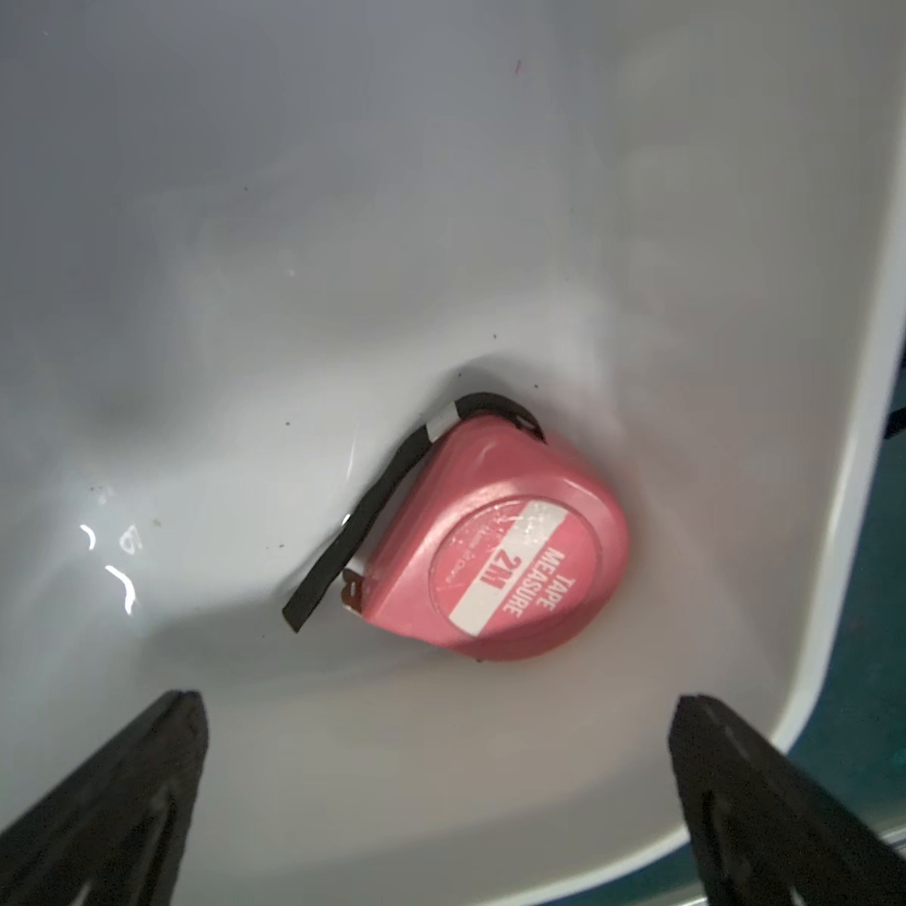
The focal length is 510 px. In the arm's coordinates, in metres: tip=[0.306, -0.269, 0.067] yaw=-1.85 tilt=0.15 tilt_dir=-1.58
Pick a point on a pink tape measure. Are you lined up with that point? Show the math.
Pink tape measure: pixel (500, 558)
Where the gripper would land: (421, 599)
Error right in the picture ≈ 0.019 m
Error up in the picture ≈ 0.010 m
Picture right, in the arm's axes = (cos(yaw), sin(yaw)) = (cos(-1.85), sin(-1.85)) = (-0.276, -0.961)
Picture up, in the arm's axes = (-sin(yaw), cos(yaw)) = (0.961, -0.276)
Move = error right × picture right + error up × picture up = 0.019 × (-0.276, -0.961) + 0.010 × (0.961, -0.276) = (0.004, -0.021) m
New position = tip + move = (0.306, -0.269) + (0.004, -0.021) = (0.310, -0.290) m
Length of the move = √(0.004² + (-0.021)²) = 0.021 m
Lined up (within 0.02 m)? 0.021 ≥ 0.02, so no
